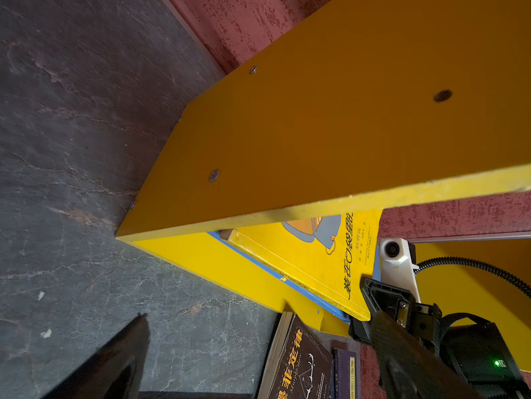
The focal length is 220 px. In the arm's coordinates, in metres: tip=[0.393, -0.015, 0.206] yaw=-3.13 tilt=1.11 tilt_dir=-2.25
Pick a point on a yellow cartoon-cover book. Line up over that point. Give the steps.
Yellow cartoon-cover book: pixel (321, 251)
Going straight down, the gripper lands at: (91, 298)
Gap right in the picture: about 0.128 m
Gap up in the picture: about 0.039 m
Picture right, in the arm's axes = (cos(yaw), sin(yaw)) = (cos(-3.13), sin(-3.13)) = (-1.000, -0.012)
Picture up, in the arm's axes = (-sin(yaw), cos(yaw)) = (0.012, -1.000)
Move = gap right * picture right + gap up * picture up = 0.128 * (-1.000, -0.012) + 0.039 * (0.012, -1.000) = (-0.128, -0.041) m
New position = tip + move = (0.393, -0.015) + (-0.128, -0.041) = (0.265, -0.056) m
Distance to move = sqrt((-0.128)^2 + (-0.041)^2) = 0.134 m
Lined up before the move (within 0.02 m)? 0.134 >= 0.02, so no
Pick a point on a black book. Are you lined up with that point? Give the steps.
Black book: pixel (297, 373)
Going straight down, the gripper lands at: (91, 298)
Gap right in the picture: about 0.336 m
Gap up in the picture: about -0.144 m
Picture right, in the arm's axes = (cos(yaw), sin(yaw)) = (cos(-3.13), sin(-3.13)) = (-1.000, -0.012)
Picture up, in the arm's axes = (-sin(yaw), cos(yaw)) = (0.012, -1.000)
Move = gap right * picture right + gap up * picture up = 0.336 * (-1.000, -0.012) + (-0.144) * (0.012, -1.000) = (-0.338, 0.140) m
New position = tip + move = (0.393, -0.015) + (-0.338, 0.140) = (0.055, 0.125) m
Distance to move = sqrt((-0.338)^2 + 0.140^2) = 0.366 m
Lined up (within 0.02 m)? 0.366 >= 0.02, so no
